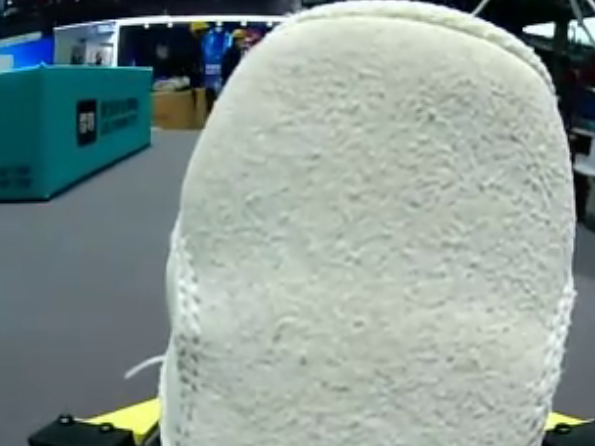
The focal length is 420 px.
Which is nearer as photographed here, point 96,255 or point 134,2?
point 96,255

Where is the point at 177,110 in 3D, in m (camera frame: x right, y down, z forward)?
(-0.980, -0.905, 3.161)

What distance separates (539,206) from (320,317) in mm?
33

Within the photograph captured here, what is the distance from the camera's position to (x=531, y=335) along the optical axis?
0.048 meters

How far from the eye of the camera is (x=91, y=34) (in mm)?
4579

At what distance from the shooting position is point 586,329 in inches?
7.77

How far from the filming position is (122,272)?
247mm

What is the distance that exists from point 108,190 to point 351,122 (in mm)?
434

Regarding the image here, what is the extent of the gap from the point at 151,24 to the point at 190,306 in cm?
550.5

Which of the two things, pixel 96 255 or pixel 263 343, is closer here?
pixel 263 343

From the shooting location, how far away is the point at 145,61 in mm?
4674

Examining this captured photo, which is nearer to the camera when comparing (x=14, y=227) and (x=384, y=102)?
(x=384, y=102)

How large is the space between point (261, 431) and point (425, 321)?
26 millimetres

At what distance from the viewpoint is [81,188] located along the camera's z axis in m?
0.433

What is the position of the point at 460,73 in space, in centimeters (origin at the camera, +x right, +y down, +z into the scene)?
(2.2, -2.1, 5.1)

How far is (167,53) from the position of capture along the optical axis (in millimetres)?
4689

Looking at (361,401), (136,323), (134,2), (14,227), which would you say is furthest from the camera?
(134,2)

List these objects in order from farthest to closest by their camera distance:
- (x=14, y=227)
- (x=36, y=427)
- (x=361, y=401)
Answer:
(x=14, y=227) > (x=36, y=427) > (x=361, y=401)

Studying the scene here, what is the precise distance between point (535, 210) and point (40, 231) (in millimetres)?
361

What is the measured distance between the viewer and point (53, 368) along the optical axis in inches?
6.05

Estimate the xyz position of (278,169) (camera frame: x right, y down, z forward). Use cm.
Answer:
(-0.2, -0.7, 5.3)

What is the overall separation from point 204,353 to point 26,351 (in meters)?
0.165

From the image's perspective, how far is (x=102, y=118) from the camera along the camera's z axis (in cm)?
50.3
